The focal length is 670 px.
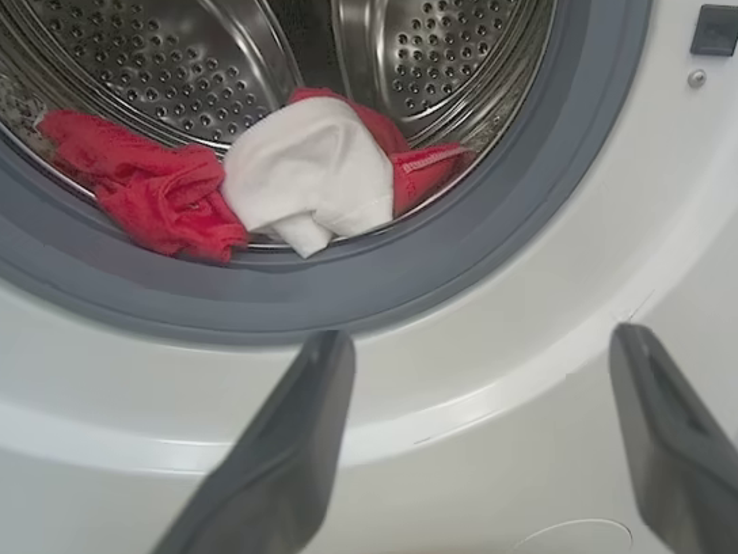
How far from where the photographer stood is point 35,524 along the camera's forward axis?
0.381 m

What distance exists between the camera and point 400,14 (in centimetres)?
58.5

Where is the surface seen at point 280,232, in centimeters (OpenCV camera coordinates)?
(-4.9, -2.5, 39.2)

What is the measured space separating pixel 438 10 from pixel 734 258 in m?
0.369

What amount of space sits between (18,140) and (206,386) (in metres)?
0.159

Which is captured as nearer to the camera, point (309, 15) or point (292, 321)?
point (292, 321)

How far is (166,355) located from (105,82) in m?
0.378

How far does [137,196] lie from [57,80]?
31.7cm

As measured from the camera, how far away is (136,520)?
1.271 ft

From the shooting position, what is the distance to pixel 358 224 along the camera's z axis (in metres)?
0.382

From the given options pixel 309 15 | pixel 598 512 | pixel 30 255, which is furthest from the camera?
pixel 309 15

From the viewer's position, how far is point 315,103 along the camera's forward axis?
37.7 centimetres

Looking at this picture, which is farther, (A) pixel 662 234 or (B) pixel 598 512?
(B) pixel 598 512

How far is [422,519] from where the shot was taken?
41.4cm

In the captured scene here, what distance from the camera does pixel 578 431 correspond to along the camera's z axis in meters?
0.382

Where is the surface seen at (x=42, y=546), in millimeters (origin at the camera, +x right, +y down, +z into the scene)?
(-179, 150, 392)

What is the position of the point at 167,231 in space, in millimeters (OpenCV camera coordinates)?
(-103, -23, 365)

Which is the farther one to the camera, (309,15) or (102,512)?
(309,15)

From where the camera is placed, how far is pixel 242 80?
62.2 centimetres

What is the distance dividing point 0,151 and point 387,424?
24.0cm

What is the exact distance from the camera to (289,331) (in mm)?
348

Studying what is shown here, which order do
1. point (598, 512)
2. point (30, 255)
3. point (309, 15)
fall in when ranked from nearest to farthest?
1. point (30, 255)
2. point (598, 512)
3. point (309, 15)

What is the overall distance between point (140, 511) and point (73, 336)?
111mm
